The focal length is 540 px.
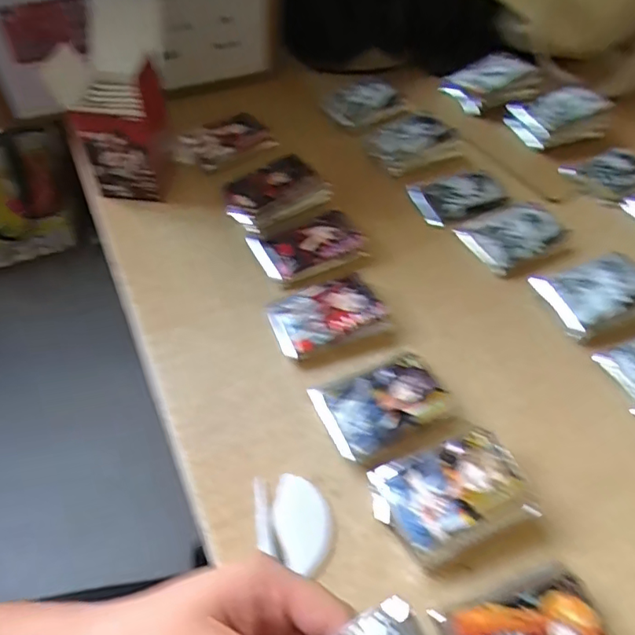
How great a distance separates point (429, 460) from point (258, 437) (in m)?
0.124

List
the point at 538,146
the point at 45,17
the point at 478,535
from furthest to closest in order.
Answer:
the point at 538,146 > the point at 45,17 > the point at 478,535

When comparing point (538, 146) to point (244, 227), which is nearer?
point (244, 227)

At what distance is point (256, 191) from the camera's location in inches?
19.93

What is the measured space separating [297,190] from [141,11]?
19.7 cm

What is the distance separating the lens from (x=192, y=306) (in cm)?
45.1

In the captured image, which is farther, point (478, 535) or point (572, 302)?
point (572, 302)

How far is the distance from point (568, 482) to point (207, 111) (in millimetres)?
489

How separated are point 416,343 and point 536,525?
16.0 cm

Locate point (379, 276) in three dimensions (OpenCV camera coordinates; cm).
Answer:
(5.6, -3.7, 48.4)

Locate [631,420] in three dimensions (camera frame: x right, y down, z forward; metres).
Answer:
(0.244, 0.080, 0.419)

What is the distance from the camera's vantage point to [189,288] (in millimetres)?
461

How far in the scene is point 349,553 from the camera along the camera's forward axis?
13.92 inches

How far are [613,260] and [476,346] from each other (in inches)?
6.12

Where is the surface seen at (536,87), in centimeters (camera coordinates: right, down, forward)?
(26.6, -28.0, 65.6)

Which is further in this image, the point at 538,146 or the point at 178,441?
the point at 538,146

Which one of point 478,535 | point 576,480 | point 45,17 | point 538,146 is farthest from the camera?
point 538,146

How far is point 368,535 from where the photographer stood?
36.3 centimetres

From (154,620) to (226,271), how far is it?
0.934ft

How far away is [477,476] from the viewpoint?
359 millimetres

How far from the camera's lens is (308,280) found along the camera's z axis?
1.553 ft

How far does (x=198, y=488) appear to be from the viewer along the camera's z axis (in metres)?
0.374

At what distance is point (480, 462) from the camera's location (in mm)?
363
